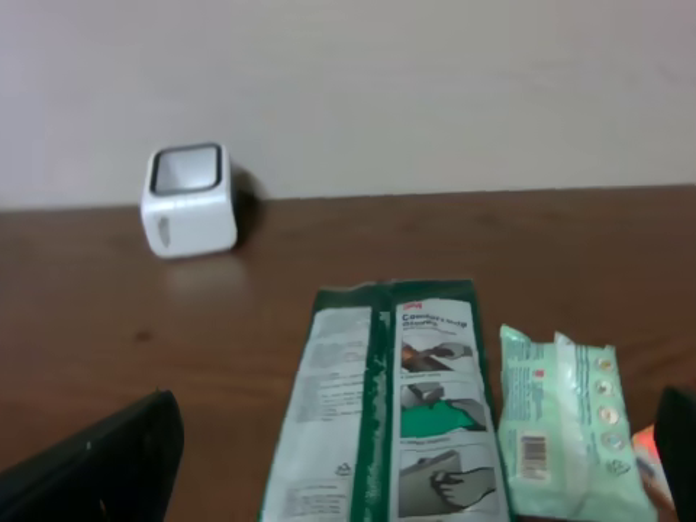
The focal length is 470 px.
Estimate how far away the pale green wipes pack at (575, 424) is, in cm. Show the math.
Real size: about 7.6 cm
Endpoints: (500, 424), (628, 424)
Size in pixels = 628 - 500 = 128 px
Distance from the camera = focal length * real size / size in pixels = 470 * 7.6 / 128 = 27.9 cm
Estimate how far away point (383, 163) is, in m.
0.598
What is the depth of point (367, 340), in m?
0.346
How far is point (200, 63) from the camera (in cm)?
53.3
